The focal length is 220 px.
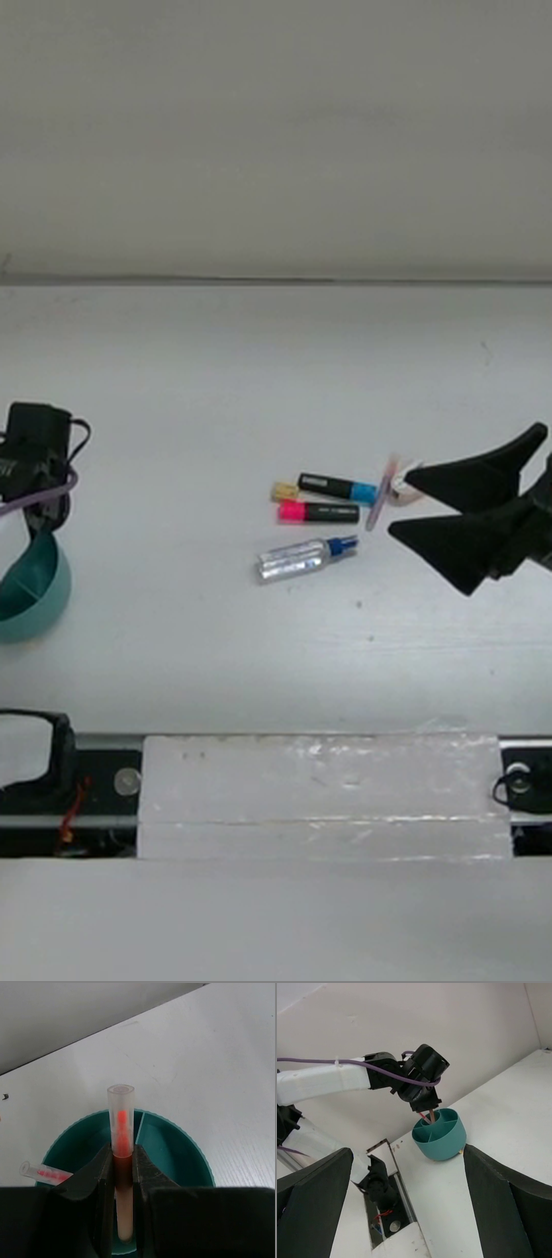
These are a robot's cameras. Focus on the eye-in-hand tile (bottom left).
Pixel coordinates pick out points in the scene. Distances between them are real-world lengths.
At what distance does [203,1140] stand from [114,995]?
222mm

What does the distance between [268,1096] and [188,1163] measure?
0.152m

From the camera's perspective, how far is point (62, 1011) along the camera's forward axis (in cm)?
29.3

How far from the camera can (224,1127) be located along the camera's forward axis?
268mm

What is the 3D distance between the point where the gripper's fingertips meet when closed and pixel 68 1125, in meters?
0.161

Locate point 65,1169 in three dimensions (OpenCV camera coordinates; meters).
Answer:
(-0.068, 0.047, 0.209)

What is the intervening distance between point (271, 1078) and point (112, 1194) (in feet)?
0.833

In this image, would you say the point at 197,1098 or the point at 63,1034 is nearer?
the point at 197,1098

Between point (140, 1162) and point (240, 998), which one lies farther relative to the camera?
point (240, 998)

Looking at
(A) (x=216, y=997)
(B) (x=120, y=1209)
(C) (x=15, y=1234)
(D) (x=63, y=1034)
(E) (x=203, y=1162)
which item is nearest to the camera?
(C) (x=15, y=1234)

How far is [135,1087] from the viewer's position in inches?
11.25

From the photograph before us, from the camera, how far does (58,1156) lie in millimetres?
197

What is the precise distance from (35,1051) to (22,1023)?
6.0 cm

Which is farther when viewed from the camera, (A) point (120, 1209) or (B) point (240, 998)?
(B) point (240, 998)

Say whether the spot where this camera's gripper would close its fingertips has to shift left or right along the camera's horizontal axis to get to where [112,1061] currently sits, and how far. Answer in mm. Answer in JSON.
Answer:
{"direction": "left", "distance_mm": 25}

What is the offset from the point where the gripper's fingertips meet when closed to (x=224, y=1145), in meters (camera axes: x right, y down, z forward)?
(0.111, 0.011, 0.116)

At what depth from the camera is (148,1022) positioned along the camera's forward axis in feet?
0.972

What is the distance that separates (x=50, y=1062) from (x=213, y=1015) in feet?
0.730

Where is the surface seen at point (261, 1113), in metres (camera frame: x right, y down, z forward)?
(0.146, -0.008, 0.266)

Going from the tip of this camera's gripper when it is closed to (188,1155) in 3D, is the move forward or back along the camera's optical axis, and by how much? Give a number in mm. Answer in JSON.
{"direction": "forward", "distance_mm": 38}

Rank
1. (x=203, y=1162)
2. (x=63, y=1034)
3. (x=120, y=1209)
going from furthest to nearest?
(x=63, y=1034) > (x=203, y=1162) > (x=120, y=1209)

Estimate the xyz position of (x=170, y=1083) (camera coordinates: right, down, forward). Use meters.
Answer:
(0.041, -0.046, 0.282)

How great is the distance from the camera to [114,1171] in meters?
0.121

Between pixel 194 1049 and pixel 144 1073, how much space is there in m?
0.070

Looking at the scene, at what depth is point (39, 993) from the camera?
25.5 cm

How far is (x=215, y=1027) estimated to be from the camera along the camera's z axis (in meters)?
0.286

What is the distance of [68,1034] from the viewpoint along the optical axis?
335 millimetres
